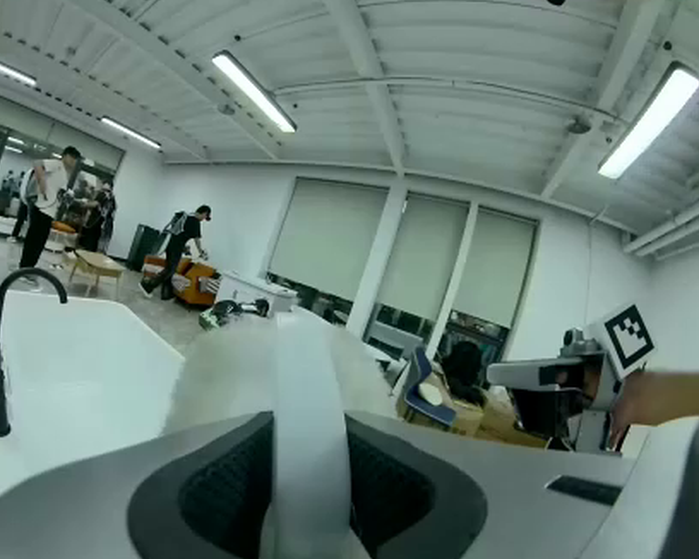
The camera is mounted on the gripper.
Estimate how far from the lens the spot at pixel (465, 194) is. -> approximately 307.1 cm
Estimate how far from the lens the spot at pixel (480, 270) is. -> approximately 302.1 cm
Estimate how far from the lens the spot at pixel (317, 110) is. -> approximately 257.4 cm
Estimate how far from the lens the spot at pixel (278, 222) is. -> approximately 370.8 cm
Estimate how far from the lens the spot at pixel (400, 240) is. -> approximately 331.1 cm
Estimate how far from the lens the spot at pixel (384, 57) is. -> approximately 171.1 cm
